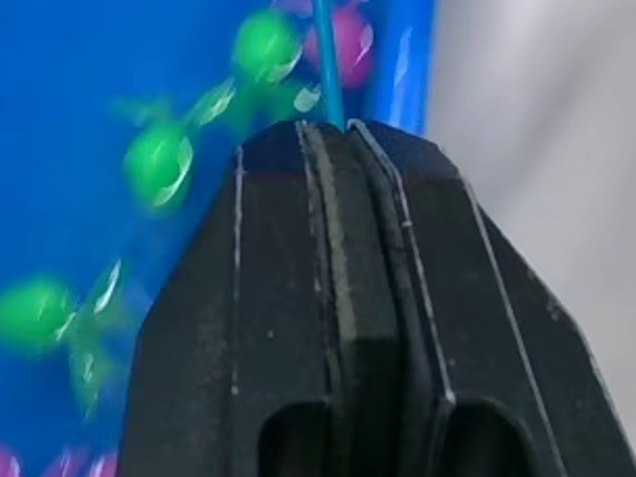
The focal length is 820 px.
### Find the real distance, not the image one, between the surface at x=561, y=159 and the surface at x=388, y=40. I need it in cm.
7.9

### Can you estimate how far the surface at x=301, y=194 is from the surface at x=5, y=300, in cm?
14.9

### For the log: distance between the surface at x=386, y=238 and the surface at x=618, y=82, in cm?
18.8

